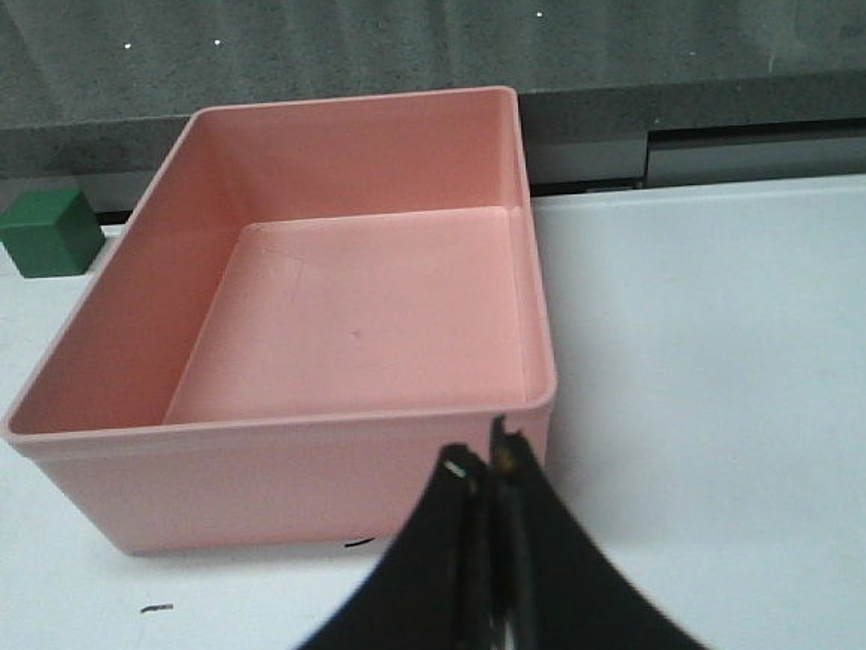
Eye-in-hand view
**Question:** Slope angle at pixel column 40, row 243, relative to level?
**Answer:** around 89°

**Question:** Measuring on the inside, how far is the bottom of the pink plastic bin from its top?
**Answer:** around 9.8 cm

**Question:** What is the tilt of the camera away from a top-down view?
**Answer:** around 48°

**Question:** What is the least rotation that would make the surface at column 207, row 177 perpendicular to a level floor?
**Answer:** around 3°

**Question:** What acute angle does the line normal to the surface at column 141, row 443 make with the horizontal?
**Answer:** around 2°

